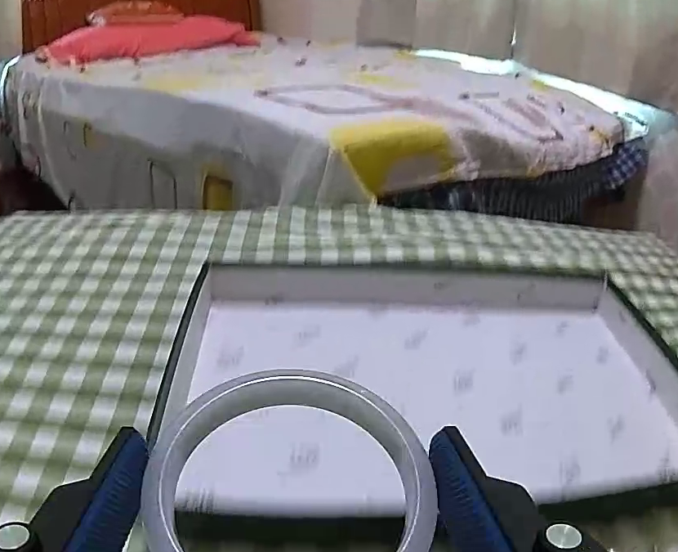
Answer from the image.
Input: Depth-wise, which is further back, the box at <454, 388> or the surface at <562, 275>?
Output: the surface at <562, 275>
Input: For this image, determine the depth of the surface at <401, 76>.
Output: 124.5 cm
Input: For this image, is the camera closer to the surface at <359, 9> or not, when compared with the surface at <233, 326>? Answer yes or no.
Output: no
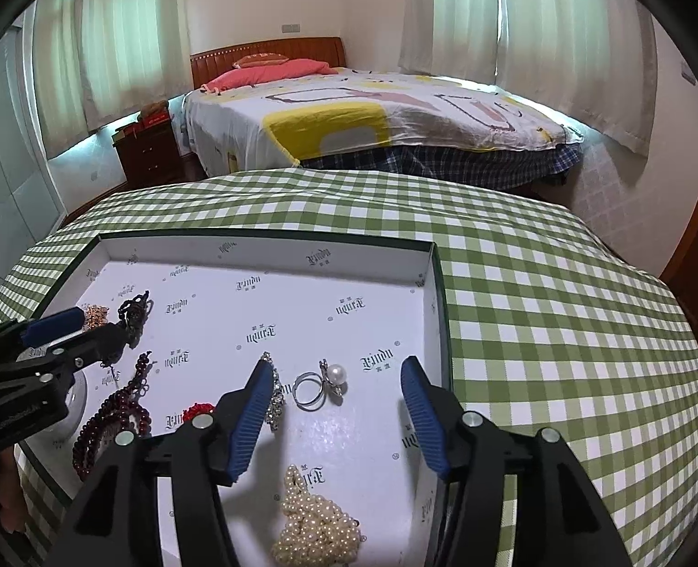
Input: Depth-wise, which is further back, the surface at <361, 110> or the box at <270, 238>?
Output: the surface at <361, 110>
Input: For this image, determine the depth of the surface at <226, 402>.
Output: 8.2 cm
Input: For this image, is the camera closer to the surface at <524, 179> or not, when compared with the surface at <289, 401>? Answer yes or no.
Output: no
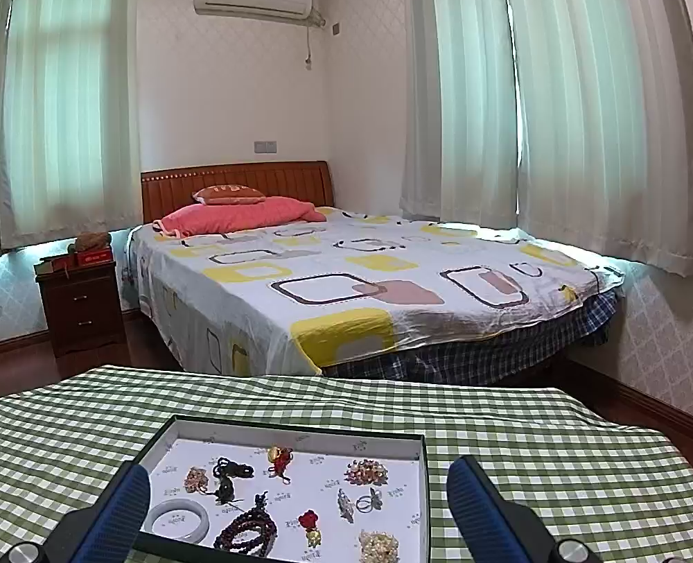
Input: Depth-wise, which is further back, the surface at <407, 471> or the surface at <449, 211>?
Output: the surface at <449, 211>
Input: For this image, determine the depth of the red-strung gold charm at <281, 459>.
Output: 47.4 cm
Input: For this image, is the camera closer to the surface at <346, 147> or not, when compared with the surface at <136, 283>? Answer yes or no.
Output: no
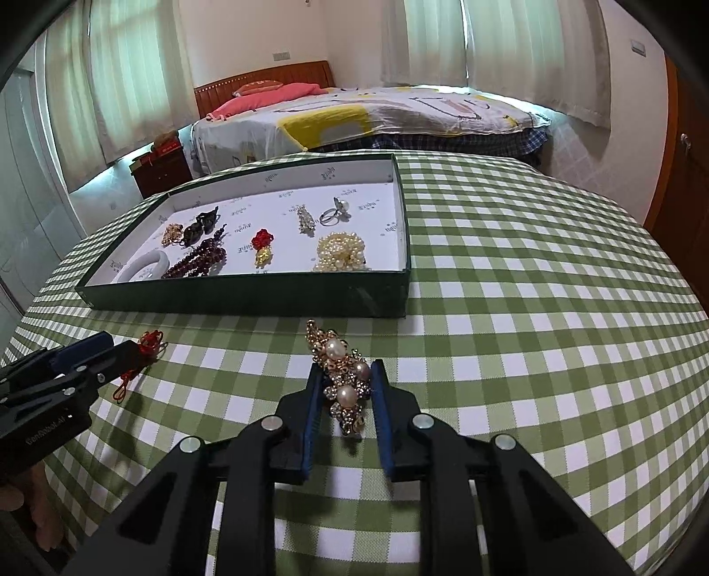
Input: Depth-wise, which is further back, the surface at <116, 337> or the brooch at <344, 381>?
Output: the surface at <116, 337>
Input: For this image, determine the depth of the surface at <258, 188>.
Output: 31.3 cm
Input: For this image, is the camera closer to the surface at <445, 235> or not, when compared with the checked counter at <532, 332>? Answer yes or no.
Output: no
